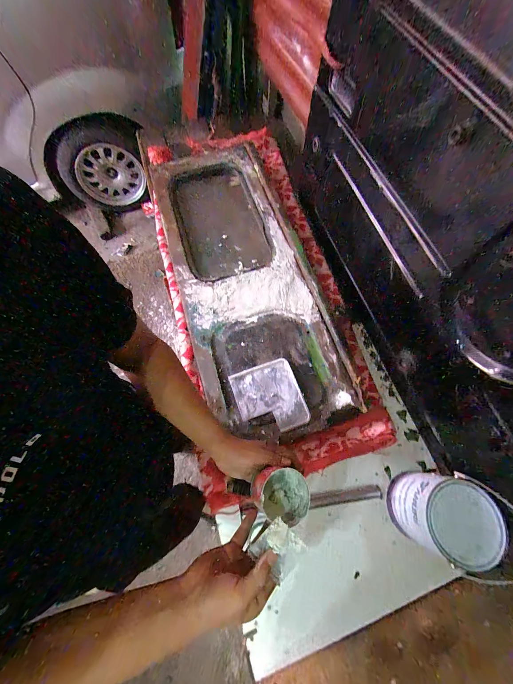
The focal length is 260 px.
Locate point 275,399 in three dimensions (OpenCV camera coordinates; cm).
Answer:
(4.7, 13.8, 62.2)

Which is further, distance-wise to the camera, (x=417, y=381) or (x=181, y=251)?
(x=181, y=251)

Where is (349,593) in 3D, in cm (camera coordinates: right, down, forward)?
(20.1, 54.2, 55.3)

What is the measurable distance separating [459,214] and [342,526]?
717 millimetres

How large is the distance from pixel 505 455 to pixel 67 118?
2242 mm

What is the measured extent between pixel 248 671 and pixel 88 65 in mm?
2335

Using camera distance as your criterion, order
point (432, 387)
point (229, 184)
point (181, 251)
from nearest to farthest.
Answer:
point (432, 387)
point (181, 251)
point (229, 184)

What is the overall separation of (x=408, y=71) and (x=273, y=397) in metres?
0.572

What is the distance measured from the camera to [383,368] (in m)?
0.723

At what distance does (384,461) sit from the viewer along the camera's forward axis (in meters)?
0.648

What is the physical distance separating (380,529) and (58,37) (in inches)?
72.57

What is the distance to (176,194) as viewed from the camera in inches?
33.07

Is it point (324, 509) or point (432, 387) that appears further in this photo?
point (432, 387)

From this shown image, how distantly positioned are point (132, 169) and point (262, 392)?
1703 millimetres

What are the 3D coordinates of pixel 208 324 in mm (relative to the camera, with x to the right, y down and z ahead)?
(-127, -47, 684)

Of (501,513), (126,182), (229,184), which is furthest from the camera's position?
(126,182)

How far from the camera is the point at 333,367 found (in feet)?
2.107

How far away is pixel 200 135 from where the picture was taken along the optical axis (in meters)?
0.971

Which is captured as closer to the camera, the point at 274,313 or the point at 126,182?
the point at 274,313

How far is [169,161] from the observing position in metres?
0.938

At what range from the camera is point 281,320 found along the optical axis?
2.265 feet

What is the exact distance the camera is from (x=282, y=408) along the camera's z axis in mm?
614

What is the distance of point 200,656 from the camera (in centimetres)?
103.6
